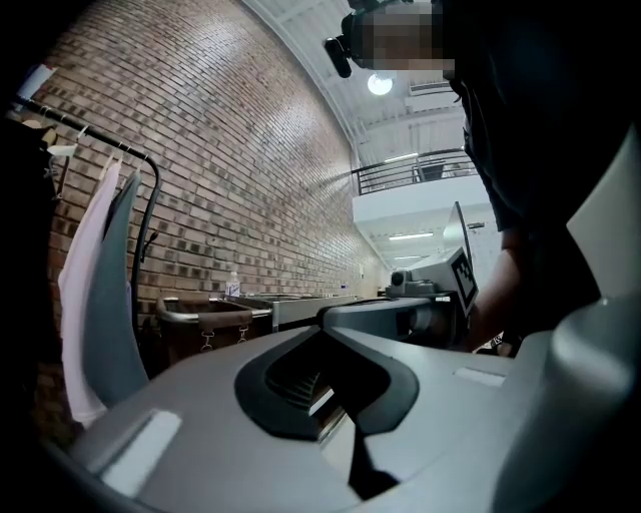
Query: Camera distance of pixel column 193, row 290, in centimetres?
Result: Approximately 60.6 centimetres.
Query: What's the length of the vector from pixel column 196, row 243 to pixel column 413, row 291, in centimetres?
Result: Approximately 88.1 centimetres.
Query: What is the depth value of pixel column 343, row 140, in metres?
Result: Approximately 3.280 metres.
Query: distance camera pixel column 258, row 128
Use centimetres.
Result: Approximately 101.4 centimetres.
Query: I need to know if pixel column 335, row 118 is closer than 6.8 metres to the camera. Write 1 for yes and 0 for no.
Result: 1
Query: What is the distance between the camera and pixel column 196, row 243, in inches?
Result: Approximately 25.3 inches.
